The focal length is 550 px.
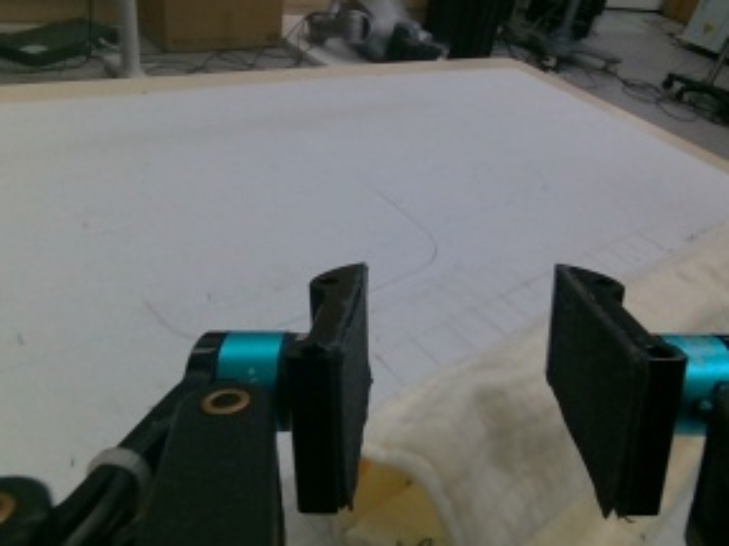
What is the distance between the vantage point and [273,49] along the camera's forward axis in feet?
8.063

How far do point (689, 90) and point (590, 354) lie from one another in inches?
147.01

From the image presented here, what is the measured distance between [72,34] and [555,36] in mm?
2538

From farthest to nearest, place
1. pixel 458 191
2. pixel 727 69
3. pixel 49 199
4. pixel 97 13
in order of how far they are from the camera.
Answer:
1. pixel 727 69
2. pixel 97 13
3. pixel 458 191
4. pixel 49 199

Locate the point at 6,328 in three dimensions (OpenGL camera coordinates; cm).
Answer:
(-12.5, -2.0, -20.2)

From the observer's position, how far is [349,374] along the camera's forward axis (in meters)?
0.080

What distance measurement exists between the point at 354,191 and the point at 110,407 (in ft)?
0.590

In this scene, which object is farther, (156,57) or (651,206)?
(156,57)

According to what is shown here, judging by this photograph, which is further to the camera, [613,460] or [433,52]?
[433,52]

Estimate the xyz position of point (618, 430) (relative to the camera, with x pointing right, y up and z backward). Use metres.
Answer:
(0.035, -0.022, -0.073)

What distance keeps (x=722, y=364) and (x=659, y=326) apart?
0.126 meters

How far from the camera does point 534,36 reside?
314.6 centimetres

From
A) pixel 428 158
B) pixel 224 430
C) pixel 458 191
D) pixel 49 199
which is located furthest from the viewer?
pixel 428 158

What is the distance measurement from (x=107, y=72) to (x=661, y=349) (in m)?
2.171

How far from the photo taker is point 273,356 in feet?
0.261

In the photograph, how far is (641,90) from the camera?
3.092 m

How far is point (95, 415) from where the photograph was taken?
180 mm

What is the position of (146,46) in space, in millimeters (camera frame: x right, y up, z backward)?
(-836, 871, -2205)

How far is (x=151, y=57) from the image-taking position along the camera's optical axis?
7.022 ft

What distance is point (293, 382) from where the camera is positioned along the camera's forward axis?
75 mm

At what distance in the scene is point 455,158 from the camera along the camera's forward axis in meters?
0.381

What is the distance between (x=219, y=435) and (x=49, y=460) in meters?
0.131

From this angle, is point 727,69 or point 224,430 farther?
point 727,69
